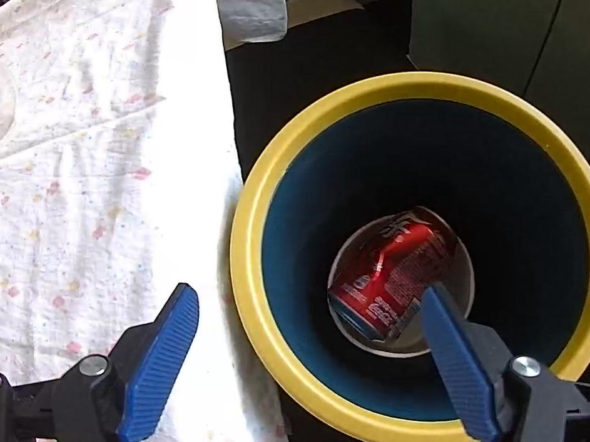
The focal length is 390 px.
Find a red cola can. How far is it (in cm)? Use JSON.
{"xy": [395, 277], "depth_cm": 28.9}
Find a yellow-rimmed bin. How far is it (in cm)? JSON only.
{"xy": [251, 234], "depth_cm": 21.5}
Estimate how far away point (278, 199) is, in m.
0.24
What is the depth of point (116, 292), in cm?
15.8
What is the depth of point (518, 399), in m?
0.06
